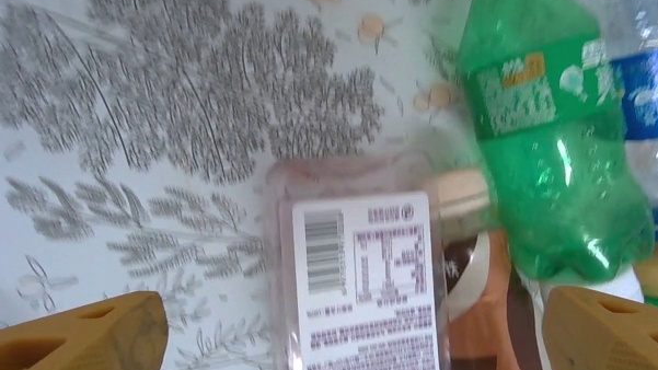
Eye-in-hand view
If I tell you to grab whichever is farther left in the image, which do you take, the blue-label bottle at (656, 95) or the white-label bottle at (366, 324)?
the white-label bottle
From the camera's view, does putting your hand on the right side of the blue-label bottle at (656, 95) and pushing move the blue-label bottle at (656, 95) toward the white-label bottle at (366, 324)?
yes
